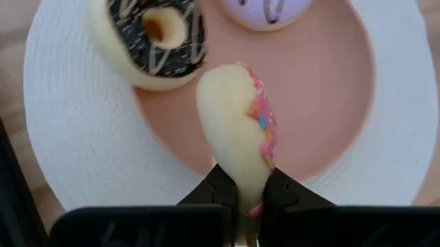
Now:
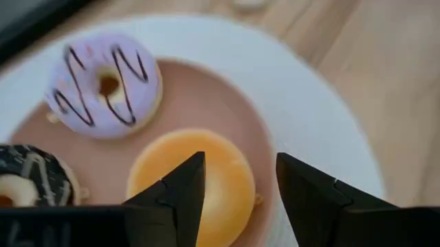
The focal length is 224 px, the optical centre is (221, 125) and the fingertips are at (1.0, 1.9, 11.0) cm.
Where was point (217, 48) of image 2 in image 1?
out of view
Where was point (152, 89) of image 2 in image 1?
[304, 2]
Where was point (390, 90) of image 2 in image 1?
out of view
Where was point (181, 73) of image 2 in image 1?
[330, 1]
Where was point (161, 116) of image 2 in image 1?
[288, 30]
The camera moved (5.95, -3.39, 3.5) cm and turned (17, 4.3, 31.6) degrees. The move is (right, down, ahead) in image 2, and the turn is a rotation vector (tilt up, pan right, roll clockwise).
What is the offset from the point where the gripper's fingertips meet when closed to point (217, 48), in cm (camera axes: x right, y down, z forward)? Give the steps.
In image 1: out of view, so can't triangulate
Depth ≈ 23.7 cm
Right of the camera ≈ -0.5 cm
Down from the camera ≈ -8.3 cm
Offset = (right, down, depth) - fingertips = (-0.5, -8.3, 23.7) - (1.0, 1.9, 11.0) = (-1.5, -10.2, 12.7) cm
Between the fingers? no
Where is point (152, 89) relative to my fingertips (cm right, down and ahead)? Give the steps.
In image 1: (304, 2)
Lens distortion: small
Without the rotation = (304, 2) rotated by (-17, -4.3, -31.6) degrees = (228, 60)
Disparity in x = 228 - 152 = 76 px
Pixels from centre = 228 - 221 = 7 px
Depth = (focal length · move right - pixels from centre · move ahead) / disparity = (224 · 5.95 - 7 · 3.5) / 76 = (1332.8 - 24.5) / 76 = 1308.3 / 76 = 17.2 cm
Right of the camera = (x - centre x) · depth / focal length = (152 - 221) · 17.2 / 224 = -5.3 cm
Down from the camera = (y - centre y) · depth / focal length = (89 - 125) · 17.2 / 224 = -2.8 cm
Offset = (right, down, depth) - fingertips = (-5.3, -2.8, 17.2) - (1.0, 1.9, 11.0) = (-6.3, -4.7, 6.2) cm
Between the fingers? no
